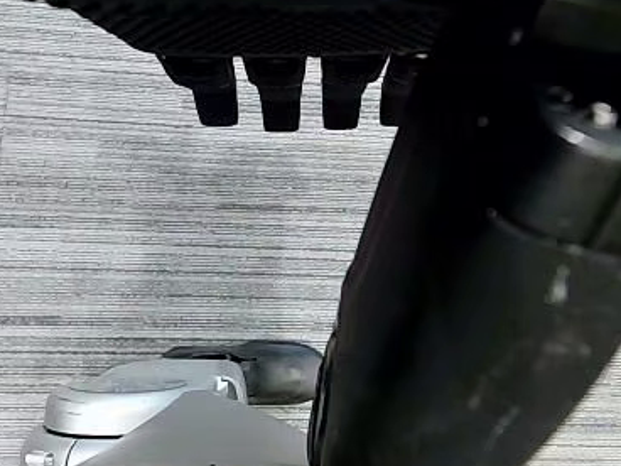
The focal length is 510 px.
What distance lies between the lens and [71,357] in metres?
0.592

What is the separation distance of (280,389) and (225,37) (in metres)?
0.558

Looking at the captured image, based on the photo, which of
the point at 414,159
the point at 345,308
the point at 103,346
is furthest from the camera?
the point at 103,346

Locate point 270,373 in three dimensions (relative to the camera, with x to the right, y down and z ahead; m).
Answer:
(-0.043, 0.158, 0.590)

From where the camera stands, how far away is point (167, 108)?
2.020ft

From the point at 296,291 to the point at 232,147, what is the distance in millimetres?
190

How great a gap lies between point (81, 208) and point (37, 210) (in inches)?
1.98

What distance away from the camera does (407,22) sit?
0.201 ft

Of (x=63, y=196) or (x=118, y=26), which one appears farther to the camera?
(x=63, y=196)

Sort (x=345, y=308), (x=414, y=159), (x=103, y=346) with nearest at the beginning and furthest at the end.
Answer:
(x=414, y=159) → (x=345, y=308) → (x=103, y=346)

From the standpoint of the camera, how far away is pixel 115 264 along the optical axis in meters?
0.602

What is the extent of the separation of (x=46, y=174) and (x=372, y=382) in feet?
2.064

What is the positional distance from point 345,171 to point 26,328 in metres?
0.411

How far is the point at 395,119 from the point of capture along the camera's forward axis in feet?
0.426

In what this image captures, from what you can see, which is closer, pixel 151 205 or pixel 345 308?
pixel 345 308

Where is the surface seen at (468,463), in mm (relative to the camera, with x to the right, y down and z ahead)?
(20, 29, 66)

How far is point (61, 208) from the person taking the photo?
0.604 meters

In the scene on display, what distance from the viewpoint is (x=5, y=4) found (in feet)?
2.025

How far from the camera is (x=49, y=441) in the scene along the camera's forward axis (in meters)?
0.245

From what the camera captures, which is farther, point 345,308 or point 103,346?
point 103,346

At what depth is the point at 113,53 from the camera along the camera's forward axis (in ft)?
2.027

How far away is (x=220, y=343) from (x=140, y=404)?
0.357m

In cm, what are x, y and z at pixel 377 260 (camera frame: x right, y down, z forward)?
(0.9, 0.3, 6.6)
